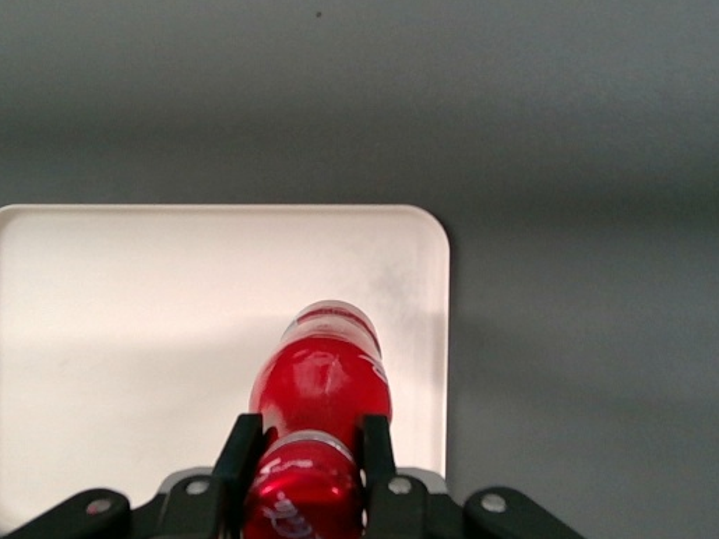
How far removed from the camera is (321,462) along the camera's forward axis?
11.4 cm

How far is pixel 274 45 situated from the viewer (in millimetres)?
412

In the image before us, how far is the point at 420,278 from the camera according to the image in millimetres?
409

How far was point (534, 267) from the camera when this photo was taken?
40.6 cm

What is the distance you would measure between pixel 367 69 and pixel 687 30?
0.235m

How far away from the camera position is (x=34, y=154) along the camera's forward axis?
1.390 ft

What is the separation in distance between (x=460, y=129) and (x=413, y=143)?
0.118 ft

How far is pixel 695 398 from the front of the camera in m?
0.402

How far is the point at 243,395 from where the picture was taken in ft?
1.373

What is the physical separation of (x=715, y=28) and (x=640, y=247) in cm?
16.8

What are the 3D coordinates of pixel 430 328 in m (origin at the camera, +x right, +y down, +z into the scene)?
(0.053, 0.045, 0.409)

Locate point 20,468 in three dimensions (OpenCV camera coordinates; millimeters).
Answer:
(-279, 164, 430)

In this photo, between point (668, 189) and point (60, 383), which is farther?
point (60, 383)

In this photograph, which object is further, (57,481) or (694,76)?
(57,481)

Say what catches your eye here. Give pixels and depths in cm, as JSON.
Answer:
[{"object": "bottle", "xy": [316, 391], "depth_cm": 15.3}, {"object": "tray", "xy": [123, 342], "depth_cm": 42.2}]

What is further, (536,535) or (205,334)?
(205,334)

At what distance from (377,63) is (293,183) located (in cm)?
11.2

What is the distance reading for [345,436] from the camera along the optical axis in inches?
5.53
